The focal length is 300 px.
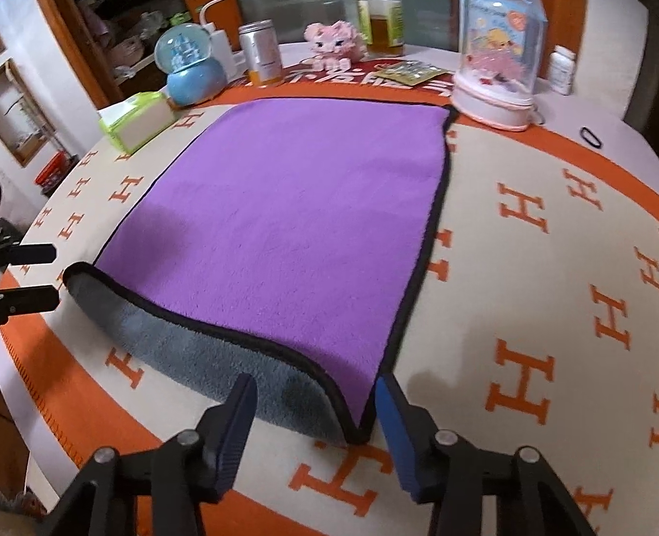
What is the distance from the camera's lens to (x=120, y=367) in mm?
174

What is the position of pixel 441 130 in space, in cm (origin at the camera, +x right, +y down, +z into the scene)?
(11.3, -14.1, 26.1)

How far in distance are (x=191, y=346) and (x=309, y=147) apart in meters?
0.205

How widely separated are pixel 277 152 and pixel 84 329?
250 millimetres

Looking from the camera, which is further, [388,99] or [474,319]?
[388,99]

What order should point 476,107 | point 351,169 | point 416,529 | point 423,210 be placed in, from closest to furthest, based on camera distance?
point 416,529 < point 423,210 < point 351,169 < point 476,107

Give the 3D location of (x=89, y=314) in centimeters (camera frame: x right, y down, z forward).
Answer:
(-20.3, 3.3, 18.7)

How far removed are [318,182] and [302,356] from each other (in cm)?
14.9

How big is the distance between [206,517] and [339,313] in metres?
0.153

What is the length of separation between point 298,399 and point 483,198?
208 millimetres

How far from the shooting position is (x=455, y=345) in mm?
159

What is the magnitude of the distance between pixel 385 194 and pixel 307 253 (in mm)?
78

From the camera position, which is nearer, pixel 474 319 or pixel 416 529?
pixel 416 529

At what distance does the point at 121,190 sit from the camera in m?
0.303

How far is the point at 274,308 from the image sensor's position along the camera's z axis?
0.600 ft

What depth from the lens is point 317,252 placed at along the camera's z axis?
0.660 feet

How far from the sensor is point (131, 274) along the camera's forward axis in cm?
21.6

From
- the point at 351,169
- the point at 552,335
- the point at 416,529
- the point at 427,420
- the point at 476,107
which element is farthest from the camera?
the point at 476,107

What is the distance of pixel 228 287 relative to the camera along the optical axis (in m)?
0.196

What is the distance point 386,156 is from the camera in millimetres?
247

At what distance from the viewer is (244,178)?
10.08 inches

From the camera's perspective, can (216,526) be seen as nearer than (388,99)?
Yes

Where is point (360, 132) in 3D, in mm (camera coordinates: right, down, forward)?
(32, -135, 271)
